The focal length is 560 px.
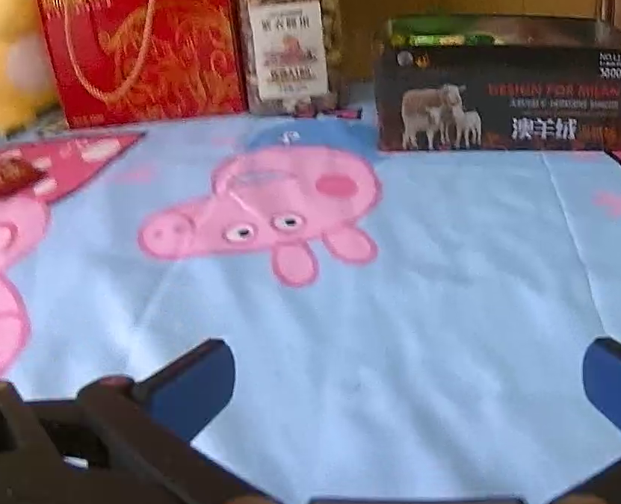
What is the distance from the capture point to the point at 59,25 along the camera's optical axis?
464mm

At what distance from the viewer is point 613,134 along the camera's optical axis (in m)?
0.351

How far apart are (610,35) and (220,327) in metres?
0.364

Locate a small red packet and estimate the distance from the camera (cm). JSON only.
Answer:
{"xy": [4, 174], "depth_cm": 45.1}

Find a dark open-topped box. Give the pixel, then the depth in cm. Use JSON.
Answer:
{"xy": [507, 83], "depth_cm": 34.8}

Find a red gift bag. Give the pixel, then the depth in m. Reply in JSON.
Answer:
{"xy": [141, 16], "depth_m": 0.451}

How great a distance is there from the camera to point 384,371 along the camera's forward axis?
0.773ft

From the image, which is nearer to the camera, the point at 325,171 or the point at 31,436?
the point at 31,436

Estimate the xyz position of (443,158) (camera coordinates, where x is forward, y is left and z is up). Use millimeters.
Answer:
(375, -92, 65)

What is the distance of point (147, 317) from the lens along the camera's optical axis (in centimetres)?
28.1

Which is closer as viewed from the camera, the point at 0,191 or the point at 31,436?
the point at 31,436

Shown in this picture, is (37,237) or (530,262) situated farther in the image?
(37,237)

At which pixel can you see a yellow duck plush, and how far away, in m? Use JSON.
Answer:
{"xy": [3, 30], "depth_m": 0.479}

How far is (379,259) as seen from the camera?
11.68 inches

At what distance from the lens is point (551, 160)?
357mm

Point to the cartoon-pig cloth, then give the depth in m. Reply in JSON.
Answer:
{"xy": [462, 254], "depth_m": 0.290}

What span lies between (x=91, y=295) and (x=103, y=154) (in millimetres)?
197

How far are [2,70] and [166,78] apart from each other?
200 millimetres

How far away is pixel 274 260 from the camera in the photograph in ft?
1.011

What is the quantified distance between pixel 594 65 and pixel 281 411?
297 millimetres

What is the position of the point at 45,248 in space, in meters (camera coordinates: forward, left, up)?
(0.346, 0.180, 0.000)

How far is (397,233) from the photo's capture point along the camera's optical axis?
1.028 ft

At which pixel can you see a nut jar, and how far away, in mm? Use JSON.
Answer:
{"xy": [292, 30], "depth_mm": 438}
